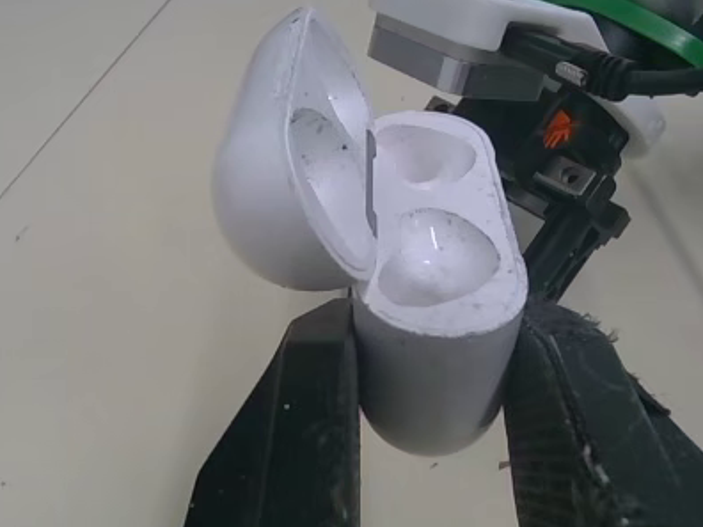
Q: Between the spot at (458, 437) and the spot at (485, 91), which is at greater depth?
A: The spot at (485, 91), by depth.
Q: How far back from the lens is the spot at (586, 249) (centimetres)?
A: Maybe 22.1 cm.
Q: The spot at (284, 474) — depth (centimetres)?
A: About 6.4 cm from the camera.
